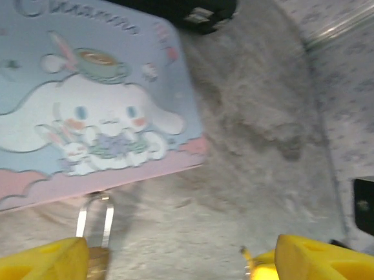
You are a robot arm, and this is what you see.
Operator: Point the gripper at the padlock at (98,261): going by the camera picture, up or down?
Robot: down
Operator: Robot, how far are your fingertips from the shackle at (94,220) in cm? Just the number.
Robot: 14.0
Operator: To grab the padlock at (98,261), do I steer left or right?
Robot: left
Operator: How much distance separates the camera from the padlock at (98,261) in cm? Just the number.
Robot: 18.8
